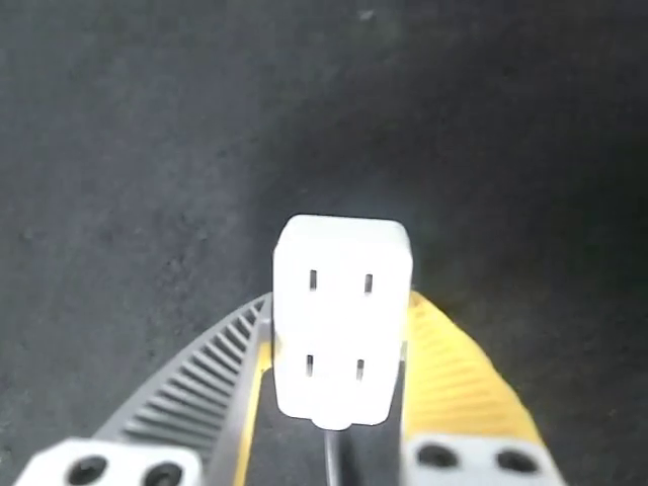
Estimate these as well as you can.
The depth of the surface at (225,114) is 10.3 cm.
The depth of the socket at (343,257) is 10.2 cm.
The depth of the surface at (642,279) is 11.1 cm.
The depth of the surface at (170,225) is 11.4 cm.
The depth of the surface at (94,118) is 10.6 cm.
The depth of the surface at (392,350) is 11.0 cm.
